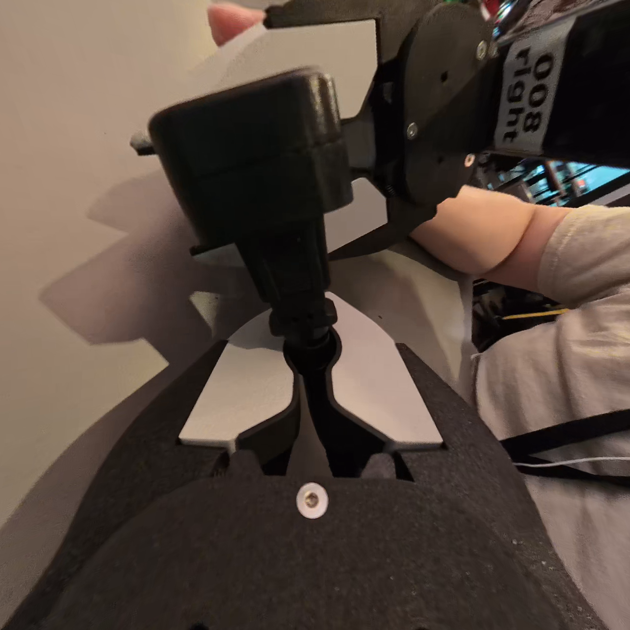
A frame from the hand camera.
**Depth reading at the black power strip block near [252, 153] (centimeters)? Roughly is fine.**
5 cm

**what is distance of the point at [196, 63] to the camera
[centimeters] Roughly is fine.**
17 cm

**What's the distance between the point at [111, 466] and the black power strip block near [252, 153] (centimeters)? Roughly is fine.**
7 cm

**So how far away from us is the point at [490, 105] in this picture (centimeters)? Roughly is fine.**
12 cm

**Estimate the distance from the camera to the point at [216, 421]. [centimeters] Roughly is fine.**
7 cm

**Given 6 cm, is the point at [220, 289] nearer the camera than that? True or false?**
False

